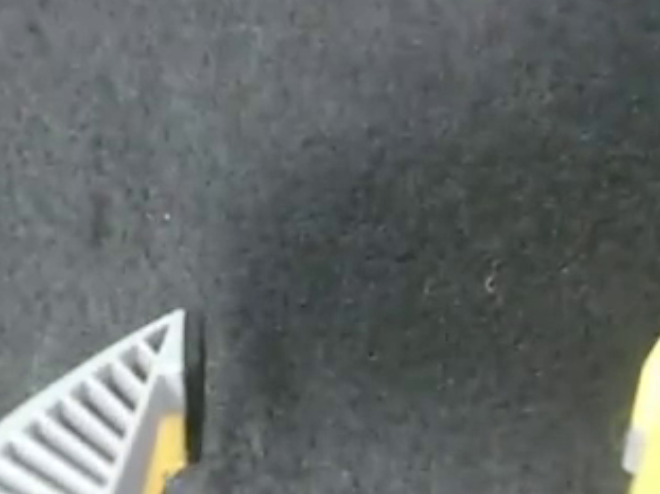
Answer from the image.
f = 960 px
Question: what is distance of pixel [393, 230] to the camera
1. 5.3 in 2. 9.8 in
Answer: 1

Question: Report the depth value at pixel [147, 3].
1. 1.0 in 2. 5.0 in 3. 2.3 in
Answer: 2

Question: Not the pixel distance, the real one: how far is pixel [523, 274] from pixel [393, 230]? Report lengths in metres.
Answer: 0.019 m

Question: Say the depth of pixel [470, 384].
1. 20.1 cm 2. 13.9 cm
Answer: 2

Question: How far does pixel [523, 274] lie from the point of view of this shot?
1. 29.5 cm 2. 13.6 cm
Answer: 2

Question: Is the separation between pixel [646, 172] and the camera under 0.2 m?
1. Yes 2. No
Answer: 1

